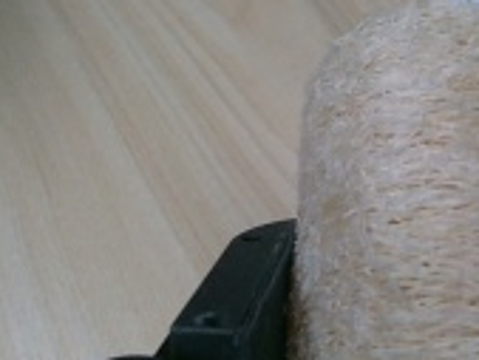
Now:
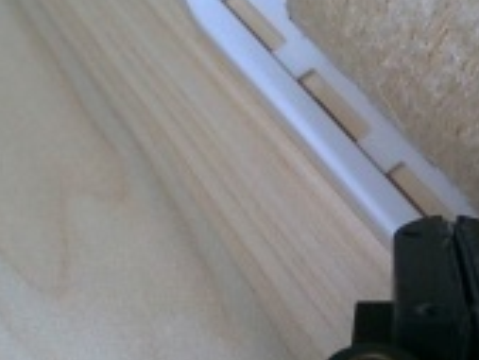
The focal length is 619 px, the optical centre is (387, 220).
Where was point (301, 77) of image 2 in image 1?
out of view
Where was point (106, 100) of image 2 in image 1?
hidden
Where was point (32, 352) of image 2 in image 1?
hidden
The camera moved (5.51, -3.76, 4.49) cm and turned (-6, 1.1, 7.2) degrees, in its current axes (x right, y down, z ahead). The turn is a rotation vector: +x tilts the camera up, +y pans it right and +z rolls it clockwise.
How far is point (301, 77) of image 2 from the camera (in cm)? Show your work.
Match in image 1: out of view, so can't triangulate
Estimated depth ≈ 14.0 cm
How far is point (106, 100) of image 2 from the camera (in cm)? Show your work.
Match in image 1: hidden, so can't triangulate
Estimated depth ≈ 14.4 cm
